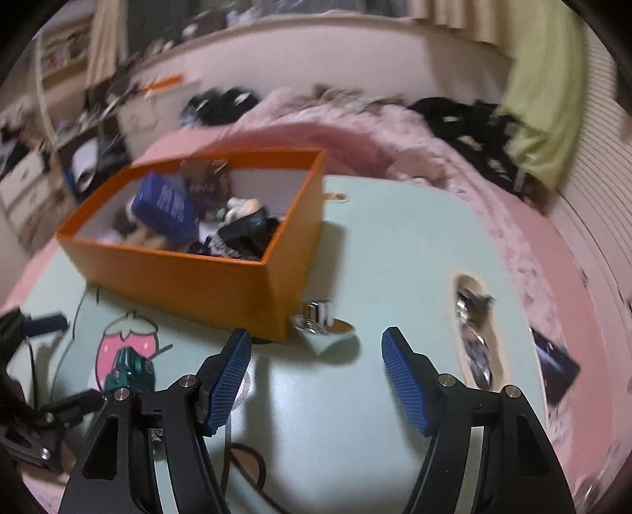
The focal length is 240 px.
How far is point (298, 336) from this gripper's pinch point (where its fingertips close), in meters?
0.020

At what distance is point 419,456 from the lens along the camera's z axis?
0.300 ft

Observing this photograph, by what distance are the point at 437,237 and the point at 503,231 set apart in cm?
37.3

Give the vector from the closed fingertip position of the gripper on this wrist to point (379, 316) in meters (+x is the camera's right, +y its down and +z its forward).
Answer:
(0.040, -0.006, 0.024)

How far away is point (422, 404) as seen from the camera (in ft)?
0.212

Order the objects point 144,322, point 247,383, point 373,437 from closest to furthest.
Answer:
1. point 373,437
2. point 247,383
3. point 144,322

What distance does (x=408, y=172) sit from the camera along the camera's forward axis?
503mm

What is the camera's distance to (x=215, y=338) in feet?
0.468

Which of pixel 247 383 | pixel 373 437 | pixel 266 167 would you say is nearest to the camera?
pixel 373 437

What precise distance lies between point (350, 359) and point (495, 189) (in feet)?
2.816

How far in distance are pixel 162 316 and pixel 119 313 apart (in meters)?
0.050

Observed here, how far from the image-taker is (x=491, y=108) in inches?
27.30

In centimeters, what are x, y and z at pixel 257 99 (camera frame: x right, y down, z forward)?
(-30.6, -88.2, 101.6)

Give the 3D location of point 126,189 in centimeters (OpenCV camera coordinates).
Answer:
(-22.1, -9.4, 21.0)

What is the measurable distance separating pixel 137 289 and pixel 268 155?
5.71 inches

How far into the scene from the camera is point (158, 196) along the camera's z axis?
16.5 centimetres

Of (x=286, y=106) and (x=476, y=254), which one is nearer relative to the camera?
(x=476, y=254)

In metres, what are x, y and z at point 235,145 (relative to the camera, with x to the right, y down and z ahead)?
(-0.119, -0.182, 0.312)

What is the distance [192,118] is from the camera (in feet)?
3.448

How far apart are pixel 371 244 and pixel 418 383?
14.1cm

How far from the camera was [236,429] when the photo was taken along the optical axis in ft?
0.344

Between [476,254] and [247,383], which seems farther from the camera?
[476,254]

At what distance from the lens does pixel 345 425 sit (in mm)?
108

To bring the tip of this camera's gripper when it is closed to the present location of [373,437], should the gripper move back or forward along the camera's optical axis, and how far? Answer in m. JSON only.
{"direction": "back", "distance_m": 0.027}

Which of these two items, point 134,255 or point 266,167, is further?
point 266,167

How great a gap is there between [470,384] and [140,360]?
7.98 inches

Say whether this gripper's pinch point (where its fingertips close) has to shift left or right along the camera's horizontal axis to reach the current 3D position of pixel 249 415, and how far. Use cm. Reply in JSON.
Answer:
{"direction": "left", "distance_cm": 3.7}
